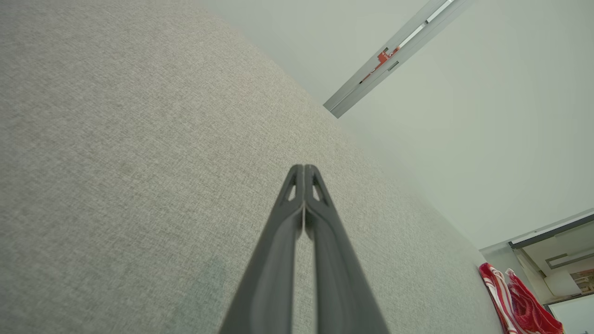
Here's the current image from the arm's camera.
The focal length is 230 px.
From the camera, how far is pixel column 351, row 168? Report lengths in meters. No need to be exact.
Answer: About 0.34 m
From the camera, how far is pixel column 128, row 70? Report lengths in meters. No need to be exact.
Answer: About 0.19 m
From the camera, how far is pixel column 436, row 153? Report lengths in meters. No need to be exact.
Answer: About 0.78 m
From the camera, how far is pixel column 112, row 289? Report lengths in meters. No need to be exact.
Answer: About 0.11 m
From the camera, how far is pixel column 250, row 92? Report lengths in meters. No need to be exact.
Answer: About 0.28 m
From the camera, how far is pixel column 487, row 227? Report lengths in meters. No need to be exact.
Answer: About 0.93 m
